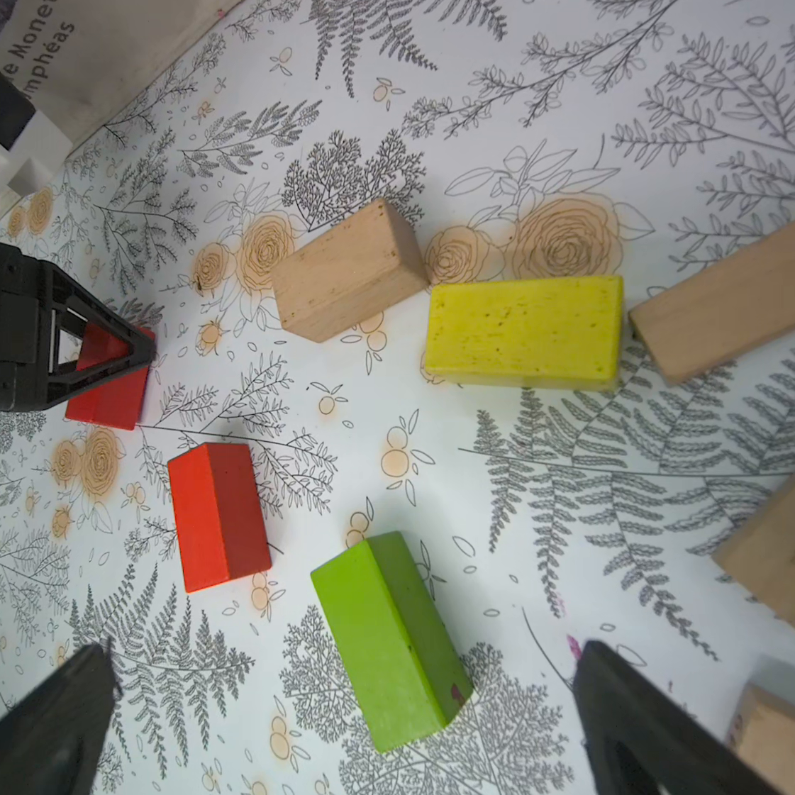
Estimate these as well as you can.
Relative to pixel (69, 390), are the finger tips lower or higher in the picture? lower
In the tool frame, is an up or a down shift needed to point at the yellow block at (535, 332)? up
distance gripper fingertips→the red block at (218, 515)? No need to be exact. 13 cm
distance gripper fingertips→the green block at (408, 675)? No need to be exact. 8 cm
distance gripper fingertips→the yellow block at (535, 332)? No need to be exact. 11 cm
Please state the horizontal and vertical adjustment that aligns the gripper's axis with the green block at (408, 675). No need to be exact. right: 2 cm; down: 6 cm
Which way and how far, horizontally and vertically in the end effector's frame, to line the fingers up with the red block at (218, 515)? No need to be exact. left: 6 cm; down: 5 cm
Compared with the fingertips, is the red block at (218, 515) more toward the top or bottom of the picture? top
